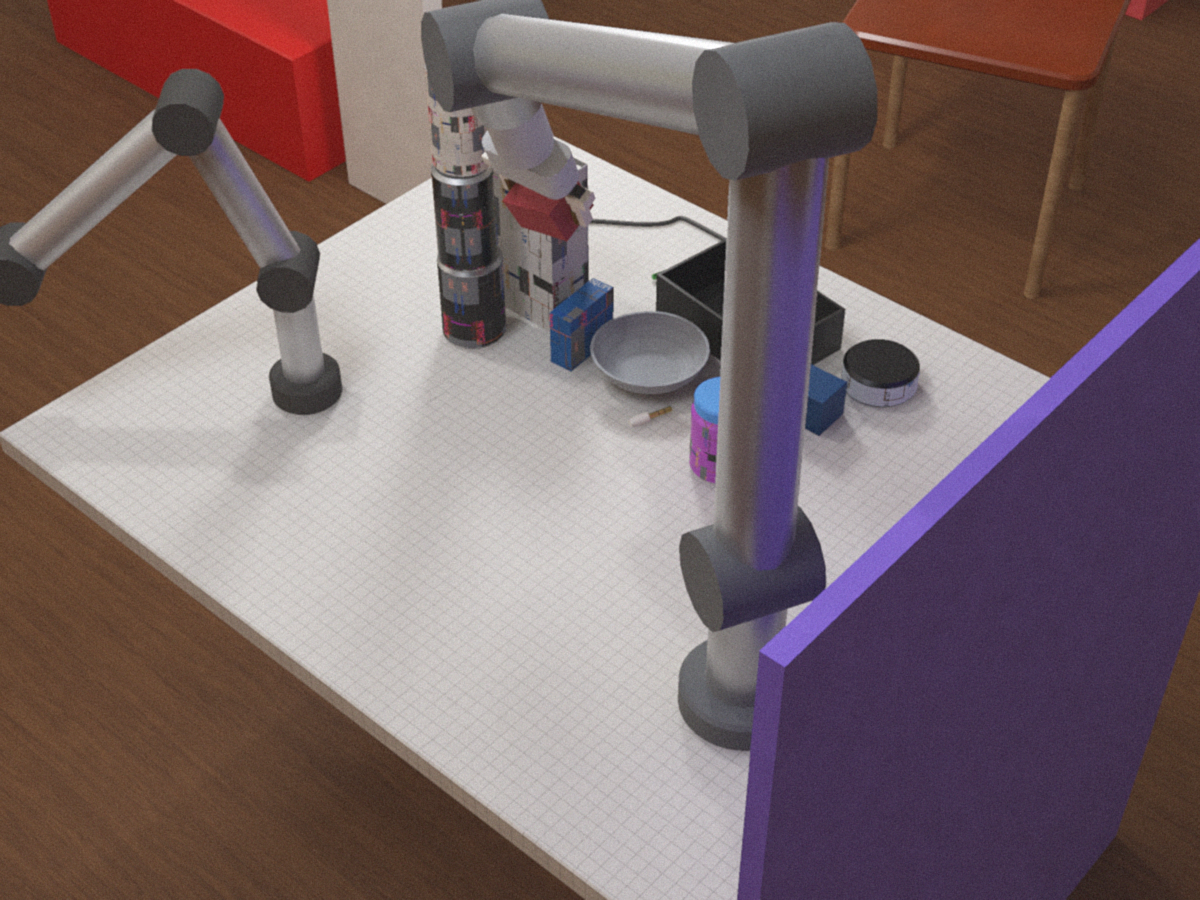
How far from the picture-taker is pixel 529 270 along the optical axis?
197.4 cm

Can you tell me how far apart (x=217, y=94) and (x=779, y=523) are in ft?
2.351

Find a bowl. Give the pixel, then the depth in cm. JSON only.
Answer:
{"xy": [649, 351], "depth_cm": 197.8}

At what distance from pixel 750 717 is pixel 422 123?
6.140ft

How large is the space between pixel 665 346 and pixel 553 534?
1.043ft

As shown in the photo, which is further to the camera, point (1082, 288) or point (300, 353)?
point (1082, 288)

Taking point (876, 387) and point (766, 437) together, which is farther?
point (876, 387)

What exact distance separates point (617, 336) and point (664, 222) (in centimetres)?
25.0

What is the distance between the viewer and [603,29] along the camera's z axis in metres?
1.357

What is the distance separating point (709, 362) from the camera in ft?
6.462

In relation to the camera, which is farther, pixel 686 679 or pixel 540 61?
pixel 686 679

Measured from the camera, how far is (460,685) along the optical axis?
5.324 feet

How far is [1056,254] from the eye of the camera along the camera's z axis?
128.27 inches

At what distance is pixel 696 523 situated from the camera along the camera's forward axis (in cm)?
178.0

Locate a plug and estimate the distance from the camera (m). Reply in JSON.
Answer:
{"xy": [647, 417], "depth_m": 1.886}

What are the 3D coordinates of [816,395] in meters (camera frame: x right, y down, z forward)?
(0.232, -0.058, 1.854)

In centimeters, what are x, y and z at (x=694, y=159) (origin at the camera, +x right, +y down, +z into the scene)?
(19.1, -58.7, 349.8)

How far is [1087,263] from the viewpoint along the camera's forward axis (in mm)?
3237

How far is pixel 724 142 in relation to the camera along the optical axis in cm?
117.4
